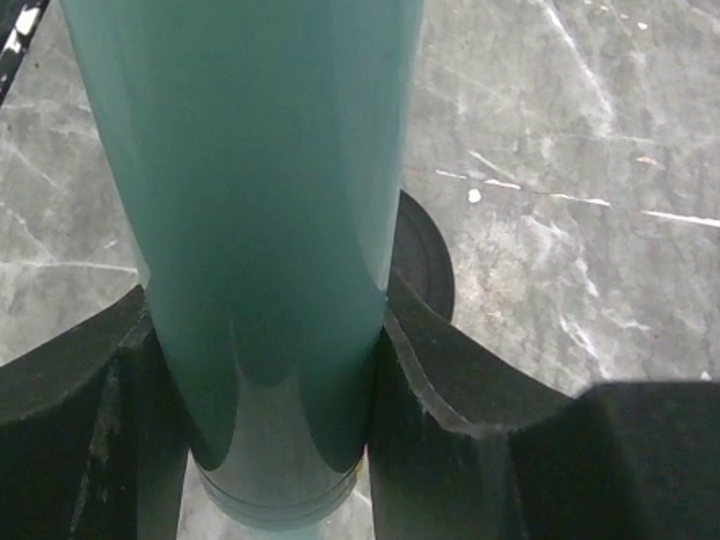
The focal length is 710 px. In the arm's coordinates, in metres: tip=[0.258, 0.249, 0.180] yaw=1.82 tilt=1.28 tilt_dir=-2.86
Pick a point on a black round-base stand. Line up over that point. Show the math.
Black round-base stand: at (420, 245)
Going straight down, the gripper lands at: (277, 270)
Gap right in the picture ≈ 0.040 m
Gap up in the picture ≈ 0.058 m
Picture right, in the arm's axes = (cos(yaw), sin(yaw)) = (cos(1.82), sin(1.82)) = (-0.247, 0.969)
Picture up, in the arm's axes = (-sin(yaw), cos(yaw)) = (-0.969, -0.247)
Move = gap right * picture right + gap up * picture up = 0.040 * (-0.247, 0.969) + 0.058 * (-0.969, -0.247) = (-0.066, 0.024) m
New position = tip + move = (0.258, 0.249) + (-0.066, 0.024) = (0.192, 0.273) m
Distance to move = sqrt((-0.066)^2 + 0.024^2) = 0.070 m
Lined up before moving (within 0.02 m)? 0.070 >= 0.02, so no
